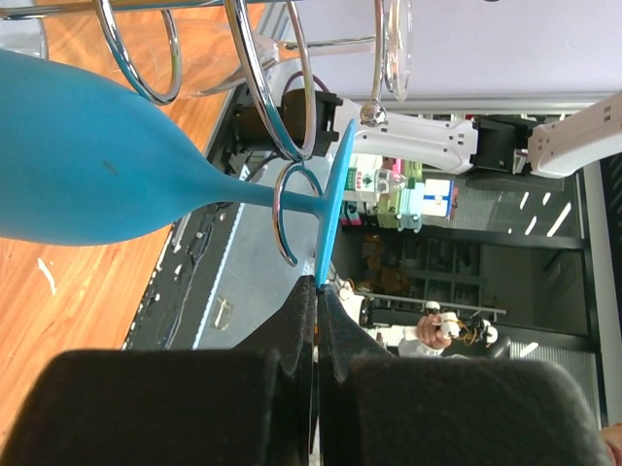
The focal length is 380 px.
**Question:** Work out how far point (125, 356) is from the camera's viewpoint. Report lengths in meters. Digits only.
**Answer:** 0.03

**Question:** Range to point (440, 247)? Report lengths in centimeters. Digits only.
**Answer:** 463

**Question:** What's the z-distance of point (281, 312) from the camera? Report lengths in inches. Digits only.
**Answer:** 4

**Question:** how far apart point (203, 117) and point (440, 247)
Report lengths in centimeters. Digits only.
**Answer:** 448

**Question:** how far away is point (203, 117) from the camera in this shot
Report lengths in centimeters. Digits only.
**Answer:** 48

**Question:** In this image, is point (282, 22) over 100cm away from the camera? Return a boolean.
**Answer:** False

